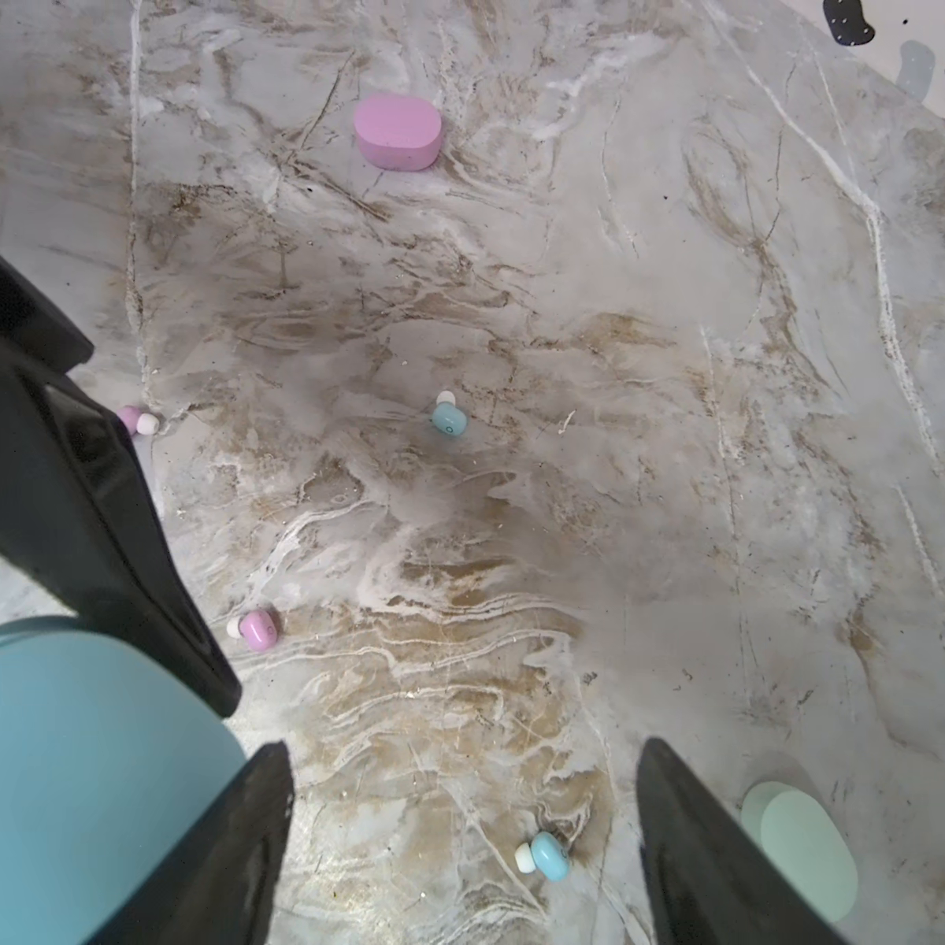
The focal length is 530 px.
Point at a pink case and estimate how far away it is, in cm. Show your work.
Position in the image: (399, 126)
Edges: (355, 132), (441, 132)
Size in the image = 441 - 355 = 86 px
Physical size ~ 5.7 cm
Distance from the camera = focal length * physical size / size in the image = 530 * 5.7 / 86 = 35.1 cm
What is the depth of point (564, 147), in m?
0.390
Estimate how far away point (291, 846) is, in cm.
27.7
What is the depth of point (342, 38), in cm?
39.9
